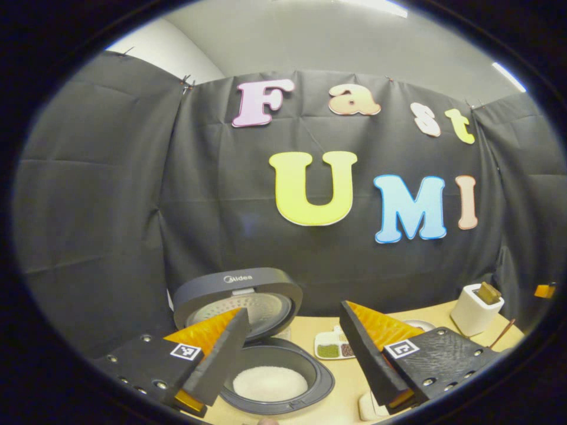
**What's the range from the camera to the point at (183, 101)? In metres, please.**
0.843

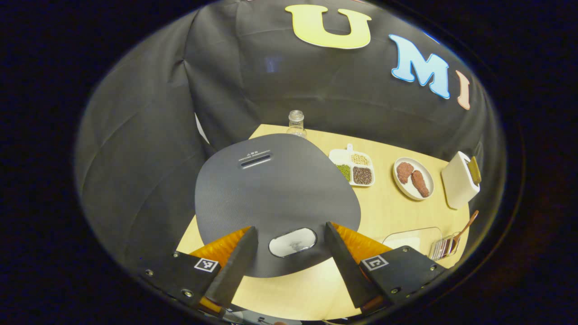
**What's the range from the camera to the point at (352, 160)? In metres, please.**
0.506

